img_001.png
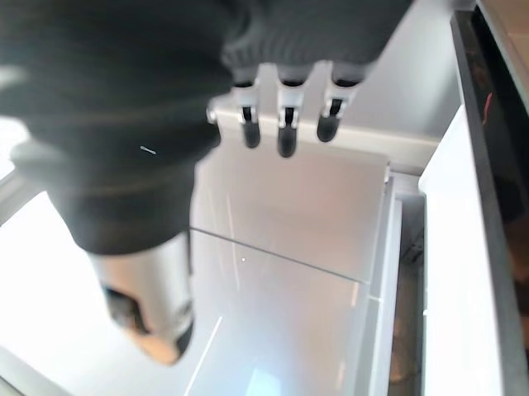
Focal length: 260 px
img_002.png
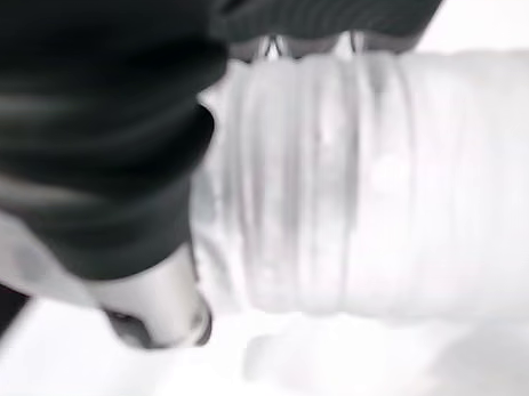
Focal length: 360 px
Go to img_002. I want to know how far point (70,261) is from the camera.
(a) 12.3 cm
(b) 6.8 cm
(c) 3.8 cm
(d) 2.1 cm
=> (b)
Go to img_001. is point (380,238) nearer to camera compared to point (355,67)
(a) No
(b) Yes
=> (a)
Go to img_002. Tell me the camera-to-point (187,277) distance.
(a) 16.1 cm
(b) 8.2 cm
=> (b)
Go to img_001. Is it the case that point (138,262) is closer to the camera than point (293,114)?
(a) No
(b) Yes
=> (b)
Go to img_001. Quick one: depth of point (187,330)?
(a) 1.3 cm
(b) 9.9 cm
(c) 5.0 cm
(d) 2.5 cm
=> (b)
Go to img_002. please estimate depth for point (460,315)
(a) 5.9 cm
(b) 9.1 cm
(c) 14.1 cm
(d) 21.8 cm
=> (b)
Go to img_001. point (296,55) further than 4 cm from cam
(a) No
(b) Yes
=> (b)
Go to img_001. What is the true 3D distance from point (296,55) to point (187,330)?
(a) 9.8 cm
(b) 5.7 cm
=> (a)
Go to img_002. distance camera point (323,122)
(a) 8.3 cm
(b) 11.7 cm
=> (a)
